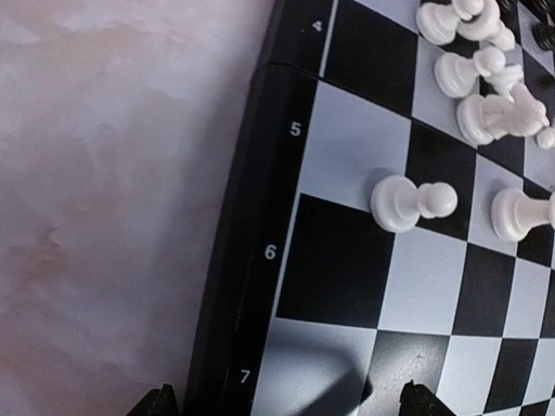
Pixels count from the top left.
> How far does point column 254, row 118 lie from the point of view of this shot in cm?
9.4 cm
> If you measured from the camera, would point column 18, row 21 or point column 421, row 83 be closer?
point column 18, row 21
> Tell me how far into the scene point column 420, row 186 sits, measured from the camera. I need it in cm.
10.8 cm
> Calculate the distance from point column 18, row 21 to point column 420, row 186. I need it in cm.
12.8 cm
